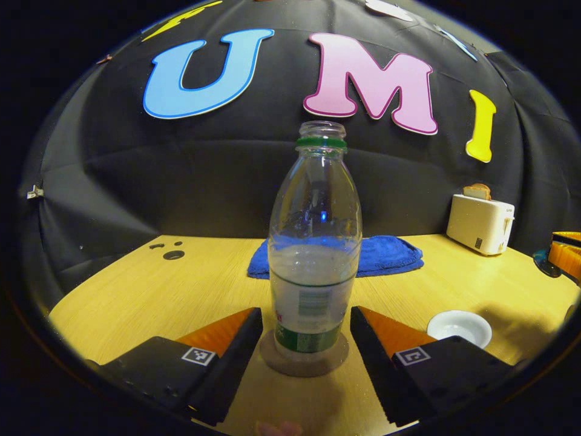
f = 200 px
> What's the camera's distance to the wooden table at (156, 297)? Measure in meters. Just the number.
0.236
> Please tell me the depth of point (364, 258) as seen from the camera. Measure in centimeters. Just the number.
34.5
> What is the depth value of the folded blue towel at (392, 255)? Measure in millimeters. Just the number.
346
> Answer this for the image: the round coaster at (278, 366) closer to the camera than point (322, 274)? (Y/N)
N
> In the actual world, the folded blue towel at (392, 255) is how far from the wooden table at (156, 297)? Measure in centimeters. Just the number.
44.0
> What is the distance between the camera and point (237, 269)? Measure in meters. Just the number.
0.352
